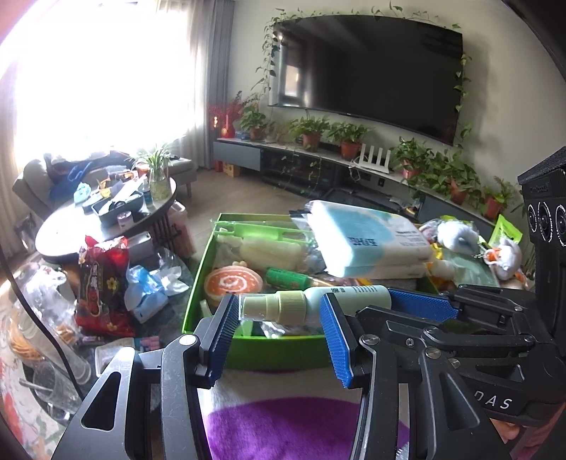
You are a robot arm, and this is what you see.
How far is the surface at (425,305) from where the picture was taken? 12.1 cm
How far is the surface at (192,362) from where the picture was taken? 6.7 cm
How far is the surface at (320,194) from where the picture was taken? 165.0 cm
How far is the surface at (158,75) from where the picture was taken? 146.4 cm
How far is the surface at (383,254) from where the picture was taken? 18.8 cm
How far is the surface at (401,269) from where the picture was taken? 20.8 cm
